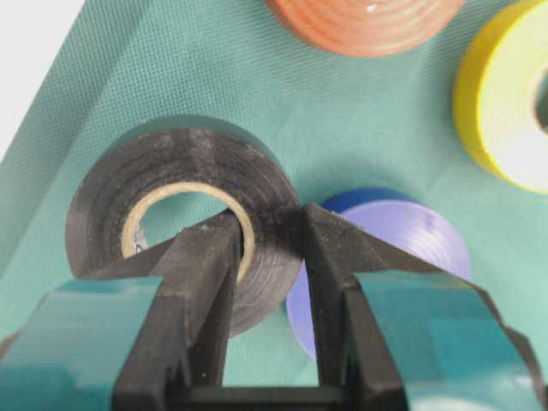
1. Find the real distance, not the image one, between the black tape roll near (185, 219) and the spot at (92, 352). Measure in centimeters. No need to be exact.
15 cm
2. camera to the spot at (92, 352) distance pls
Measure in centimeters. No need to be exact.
6 cm
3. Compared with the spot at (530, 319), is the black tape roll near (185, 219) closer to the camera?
no
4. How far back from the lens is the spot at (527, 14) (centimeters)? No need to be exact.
19 cm
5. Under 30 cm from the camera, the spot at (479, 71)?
yes
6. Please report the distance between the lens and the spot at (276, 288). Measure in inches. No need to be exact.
6 in
